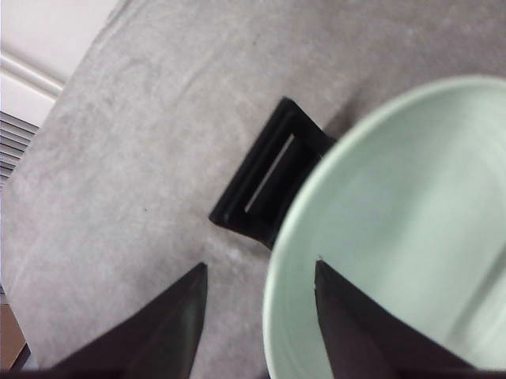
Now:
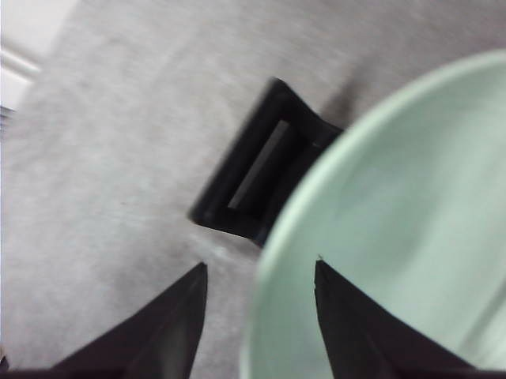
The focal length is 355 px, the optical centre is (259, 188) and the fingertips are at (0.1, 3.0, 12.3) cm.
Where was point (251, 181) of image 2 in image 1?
[264, 188]
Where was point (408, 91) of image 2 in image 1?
[389, 106]
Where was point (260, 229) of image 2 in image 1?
[271, 233]
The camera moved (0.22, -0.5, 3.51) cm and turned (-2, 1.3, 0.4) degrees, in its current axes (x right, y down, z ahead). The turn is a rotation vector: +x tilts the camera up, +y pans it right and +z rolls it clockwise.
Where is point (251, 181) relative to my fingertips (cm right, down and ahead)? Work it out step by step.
Same point in image 1: (264, 188)
Lens distortion: small
With the camera's turn undone = (264, 188) rotated by (2, -1.3, -0.4) degrees = (256, 176)
Disparity in x = 256 - 251 = 5 px, too small to triangulate
Estimated depth ≈ 26.1 cm
Right of the camera = (x - centre x) × depth / focal length = (251 - 259) × 26.1 / 355 = -0.6 cm
Down from the camera = (y - centre y) × depth / focal length = (181 - 188) × 26.1 / 355 = -0.5 cm
Offset = (right, down, depth) - fingertips = (-0.6, -0.5, 26.1) - (0.1, 3.0, 12.3) = (-0.7, -3.5, 13.8) cm
Is that point where the fingertips would close? no
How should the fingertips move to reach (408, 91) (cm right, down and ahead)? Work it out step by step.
Same point in image 1: (389, 106)
Lens distortion: small
With the camera's turn undone = (389, 106) rotated by (2, -1.3, -0.4) degrees = (380, 93)
Disparity in x = 380 - 408 = -28 px
Pixels from centre = 380 - 259 = 121 px
Depth = (focal length × move right - pixels from centre × move ahead) / disparity = (355 × 0.22 - 121 × 3.51) / (-28) = (78.1 - 424.71) / (-28) = -346.61 / (-28) = 12.4 cm
Right of the camera = (x - centre x) × depth / focal length = (408 - 259) × 12.4 / 355 = 5.2 cm
Down from the camera = (y - centre y) × depth / focal length = (91 - 188) × 12.4 / 355 = -3.4 cm
Offset = (right, down, depth) - fingertips = (5.2, -3.4, 12.4) - (0.1, 3.0, 12.3) = (5.1, -6.4, 0.1) cm
Is that point where the fingertips would close? no
